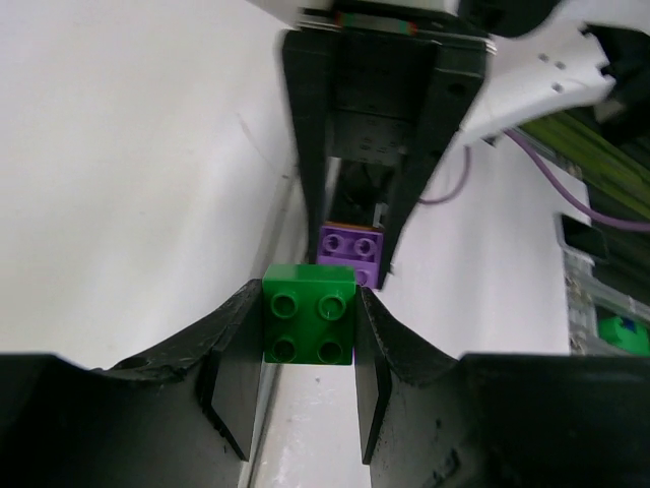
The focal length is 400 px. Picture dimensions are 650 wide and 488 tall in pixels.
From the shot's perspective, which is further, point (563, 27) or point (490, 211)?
point (490, 211)

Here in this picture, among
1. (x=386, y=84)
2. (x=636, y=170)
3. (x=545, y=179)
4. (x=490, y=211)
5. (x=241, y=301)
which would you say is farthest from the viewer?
(x=636, y=170)

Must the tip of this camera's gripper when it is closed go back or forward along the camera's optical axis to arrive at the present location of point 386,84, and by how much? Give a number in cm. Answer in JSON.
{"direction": "forward", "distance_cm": 2.9}

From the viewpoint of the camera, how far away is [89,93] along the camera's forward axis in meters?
0.460

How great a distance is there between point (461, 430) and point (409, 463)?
27 mm

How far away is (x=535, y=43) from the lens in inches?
16.03

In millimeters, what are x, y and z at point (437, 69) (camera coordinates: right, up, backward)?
(43, 68, -151)

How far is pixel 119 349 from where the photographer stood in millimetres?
389

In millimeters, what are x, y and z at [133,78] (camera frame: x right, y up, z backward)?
(-238, 209, -490)

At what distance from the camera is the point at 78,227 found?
1.339 ft

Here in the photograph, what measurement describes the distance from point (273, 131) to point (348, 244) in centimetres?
39.4

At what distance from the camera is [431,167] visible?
0.607 ft

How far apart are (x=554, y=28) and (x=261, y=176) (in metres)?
0.364

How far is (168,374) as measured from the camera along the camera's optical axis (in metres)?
0.063

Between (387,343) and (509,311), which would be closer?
(387,343)

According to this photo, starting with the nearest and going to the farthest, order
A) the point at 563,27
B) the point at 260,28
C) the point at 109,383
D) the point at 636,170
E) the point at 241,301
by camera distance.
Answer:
the point at 109,383
the point at 241,301
the point at 563,27
the point at 260,28
the point at 636,170

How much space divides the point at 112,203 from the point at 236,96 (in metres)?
0.229

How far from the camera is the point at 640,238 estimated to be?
2813 mm

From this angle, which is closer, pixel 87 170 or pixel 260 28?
pixel 87 170

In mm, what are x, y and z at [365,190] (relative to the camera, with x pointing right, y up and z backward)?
(53, 75, -528)

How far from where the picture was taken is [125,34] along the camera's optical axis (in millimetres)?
506

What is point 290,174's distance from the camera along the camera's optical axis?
551 millimetres

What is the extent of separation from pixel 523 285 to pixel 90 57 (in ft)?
2.386

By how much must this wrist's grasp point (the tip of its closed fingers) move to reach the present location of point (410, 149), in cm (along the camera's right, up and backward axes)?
(4.5, 6.1, -3.1)

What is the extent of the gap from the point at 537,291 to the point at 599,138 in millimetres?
3004

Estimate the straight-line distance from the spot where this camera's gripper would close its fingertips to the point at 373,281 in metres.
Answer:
0.069

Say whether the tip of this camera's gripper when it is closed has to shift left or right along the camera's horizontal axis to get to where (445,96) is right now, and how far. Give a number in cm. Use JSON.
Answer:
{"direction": "right", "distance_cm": 5.4}
